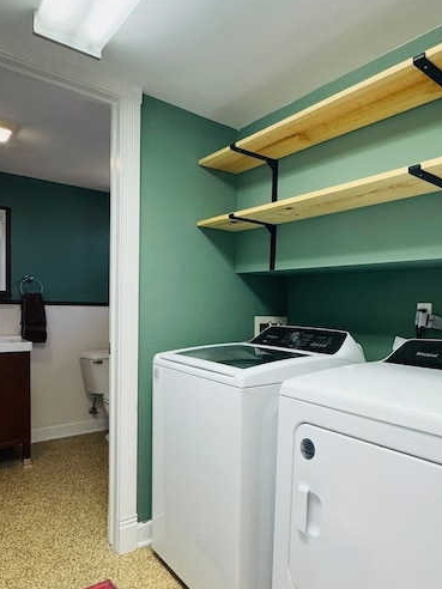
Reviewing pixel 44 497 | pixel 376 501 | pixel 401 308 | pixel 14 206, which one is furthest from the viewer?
pixel 14 206

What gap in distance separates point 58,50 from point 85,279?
2317 mm

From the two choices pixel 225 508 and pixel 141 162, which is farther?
pixel 141 162

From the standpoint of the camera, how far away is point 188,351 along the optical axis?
199 cm

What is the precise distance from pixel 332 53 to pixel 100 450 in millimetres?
3193

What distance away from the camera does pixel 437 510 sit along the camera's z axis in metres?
0.81

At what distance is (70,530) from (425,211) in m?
2.33

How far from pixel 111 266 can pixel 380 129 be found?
137 centimetres

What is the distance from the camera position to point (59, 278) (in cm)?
390

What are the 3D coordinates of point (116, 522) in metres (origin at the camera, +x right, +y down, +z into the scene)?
(-0.49, 1.12, 2.05)

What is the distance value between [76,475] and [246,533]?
196 centimetres

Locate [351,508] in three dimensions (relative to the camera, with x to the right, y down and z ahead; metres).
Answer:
(0.34, 0.56, 1.00)

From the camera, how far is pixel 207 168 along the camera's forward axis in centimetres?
238

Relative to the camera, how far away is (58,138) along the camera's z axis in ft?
9.83

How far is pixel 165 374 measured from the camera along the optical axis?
6.29 ft

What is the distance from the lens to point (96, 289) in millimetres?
4072

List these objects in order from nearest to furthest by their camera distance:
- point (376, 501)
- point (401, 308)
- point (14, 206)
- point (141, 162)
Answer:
point (376, 501) < point (401, 308) < point (141, 162) < point (14, 206)

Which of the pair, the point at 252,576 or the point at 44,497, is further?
the point at 44,497

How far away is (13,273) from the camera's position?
3.70 metres

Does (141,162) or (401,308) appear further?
(141,162)

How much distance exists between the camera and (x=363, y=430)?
38.8 inches

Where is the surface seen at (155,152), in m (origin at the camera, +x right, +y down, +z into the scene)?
(-0.31, -0.70, 2.23)

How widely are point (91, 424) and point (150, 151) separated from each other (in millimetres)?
2708
